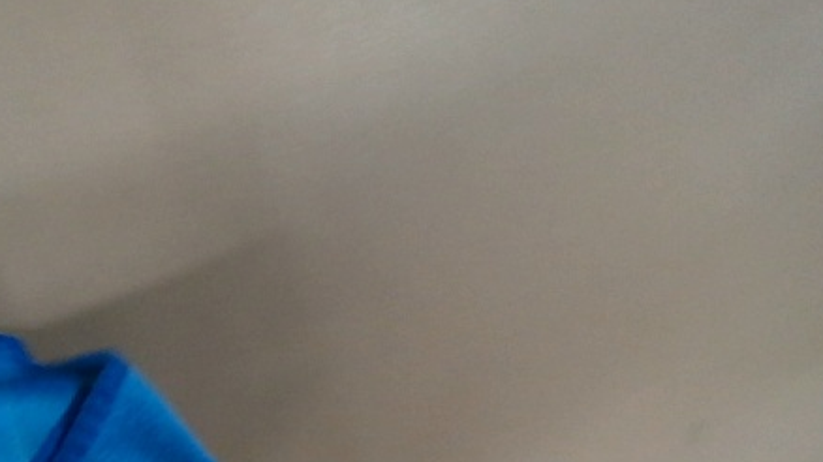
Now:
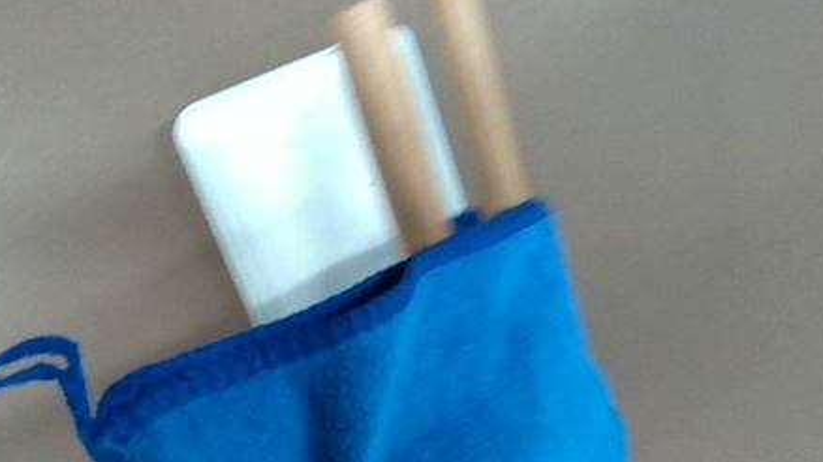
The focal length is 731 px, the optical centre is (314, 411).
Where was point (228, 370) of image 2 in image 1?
moved
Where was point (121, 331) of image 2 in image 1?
out of view
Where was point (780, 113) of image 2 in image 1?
[311, 238]
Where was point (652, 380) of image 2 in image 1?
out of view
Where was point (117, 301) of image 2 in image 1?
out of view
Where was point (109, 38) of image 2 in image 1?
out of view
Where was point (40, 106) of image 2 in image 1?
out of view
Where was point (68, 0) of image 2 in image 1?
out of view
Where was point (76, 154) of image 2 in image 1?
out of view
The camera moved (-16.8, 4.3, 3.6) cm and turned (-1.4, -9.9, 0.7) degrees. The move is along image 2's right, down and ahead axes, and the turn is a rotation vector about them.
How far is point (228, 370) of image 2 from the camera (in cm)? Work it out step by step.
Same point in image 1: it moved, so can't triangulate
Depth by eye ≈ 15.9 cm
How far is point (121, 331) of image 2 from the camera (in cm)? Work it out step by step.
Same point in image 1: out of view, so can't triangulate
Depth by eye ≈ 30.6 cm
